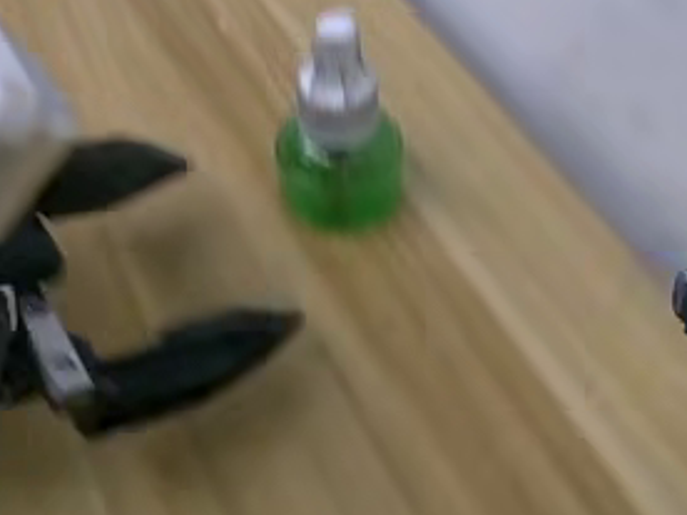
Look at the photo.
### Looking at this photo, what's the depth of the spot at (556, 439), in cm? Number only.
29.7

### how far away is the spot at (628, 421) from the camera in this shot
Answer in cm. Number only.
30.1

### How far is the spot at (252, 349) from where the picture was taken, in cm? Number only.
27.7

